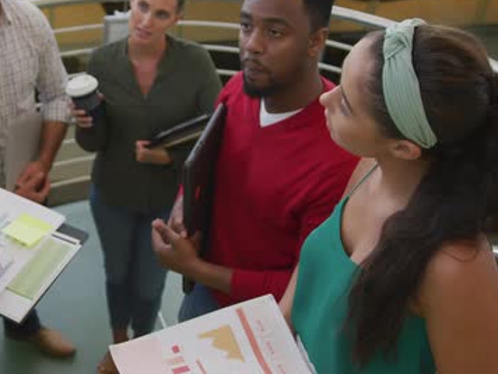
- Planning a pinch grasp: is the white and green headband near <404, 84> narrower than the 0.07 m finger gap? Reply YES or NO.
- YES
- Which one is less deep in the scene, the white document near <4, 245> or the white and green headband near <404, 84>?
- the white and green headband
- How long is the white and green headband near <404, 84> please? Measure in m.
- 0.15 m
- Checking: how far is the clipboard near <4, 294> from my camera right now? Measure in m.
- 1.55 m
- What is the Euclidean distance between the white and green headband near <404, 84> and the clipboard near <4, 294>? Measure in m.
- 0.73 m
